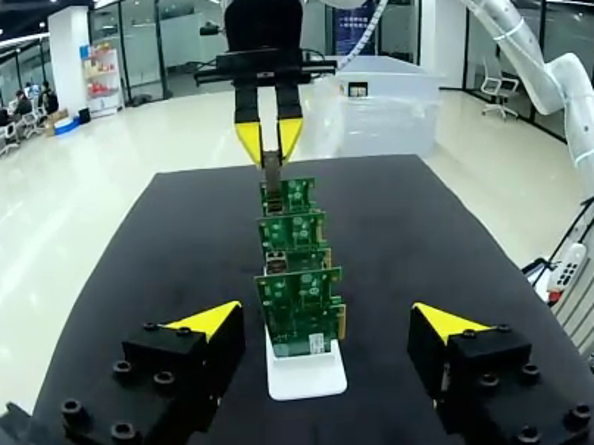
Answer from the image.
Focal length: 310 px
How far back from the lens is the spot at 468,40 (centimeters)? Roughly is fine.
about 418 centimeters

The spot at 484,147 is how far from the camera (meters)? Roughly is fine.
about 2.76 meters

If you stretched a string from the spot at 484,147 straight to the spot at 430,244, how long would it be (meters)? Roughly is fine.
about 3.00 meters

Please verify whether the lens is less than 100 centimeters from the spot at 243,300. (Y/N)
Y

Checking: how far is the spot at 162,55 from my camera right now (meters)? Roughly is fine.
about 4.57 meters

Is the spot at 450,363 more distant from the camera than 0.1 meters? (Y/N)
N

